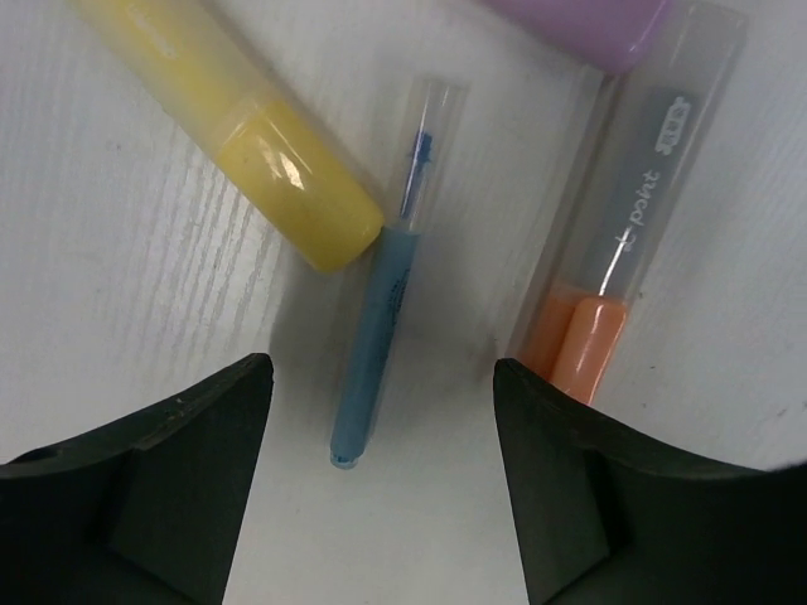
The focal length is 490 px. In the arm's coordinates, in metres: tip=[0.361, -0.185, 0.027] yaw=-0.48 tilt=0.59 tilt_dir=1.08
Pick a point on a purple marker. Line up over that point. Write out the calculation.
Purple marker: pixel (607, 32)
Spot straight below the gripper: (380, 366)
Error right in the picture ≈ 0.053 m
Error up in the picture ≈ 0.089 m
Picture right, in the arm's axes = (cos(yaw), sin(yaw)) = (cos(-0.48), sin(-0.48)) = (0.887, -0.462)
Picture up, in the arm's axes = (-sin(yaw), cos(yaw)) = (0.462, 0.887)
Move = error right × picture right + error up × picture up = 0.053 × (0.887, -0.462) + 0.089 × (0.462, 0.887) = (0.088, 0.054) m
Goal = tip + move = (0.361, -0.185) + (0.088, 0.054) = (0.449, -0.131) m
Distance to move = √(0.088² + 0.054²) = 0.103 m
Lined up before moving (within 0.02 m)? 0.103 ≥ 0.02, so no
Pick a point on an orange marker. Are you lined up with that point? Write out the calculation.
Orange marker: pixel (665, 103)
Spot straight below the gripper: (380, 366)
Error right in the picture ≈ 0.073 m
Error up in the picture ≈ 0.074 m
Picture right, in the arm's axes = (cos(yaw), sin(yaw)) = (cos(-0.48), sin(-0.48)) = (0.887, -0.462)
Picture up, in the arm's axes = (-sin(yaw), cos(yaw)) = (0.462, 0.887)
Move = error right × picture right + error up × picture up = 0.073 × (0.887, -0.462) + 0.074 × (0.462, 0.887) = (0.099, 0.032) m
Goal = tip + move = (0.361, -0.185) + (0.099, 0.032) = (0.460, -0.153) m
Distance to move = √(0.099² + 0.032²) = 0.104 m
Lined up (within 0.02 m)? 0.104 ≥ 0.02, so no
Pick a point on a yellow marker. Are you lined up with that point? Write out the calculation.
Yellow marker: pixel (206, 82)
Spot straight below the gripper: (380, 366)
Error right in the picture ≈ -0.040 m
Error up in the picture ≈ 0.077 m
Picture right, in the arm's axes = (cos(yaw), sin(yaw)) = (cos(-0.48), sin(-0.48)) = (0.887, -0.462)
Picture up, in the arm's axes = (-sin(yaw), cos(yaw)) = (0.462, 0.887)
Move = error right × picture right + error up × picture up = -0.040 × (0.887, -0.462) + 0.077 × (0.462, 0.887) = (0.000, 0.087) m
Goal = tip + move = (0.361, -0.185) + (0.000, 0.087) = (0.361, -0.098) m
Distance to move = √(0.000² + 0.087²) = 0.087 m
Lined up (within 0.02 m)? 0.087 ≥ 0.02, so no
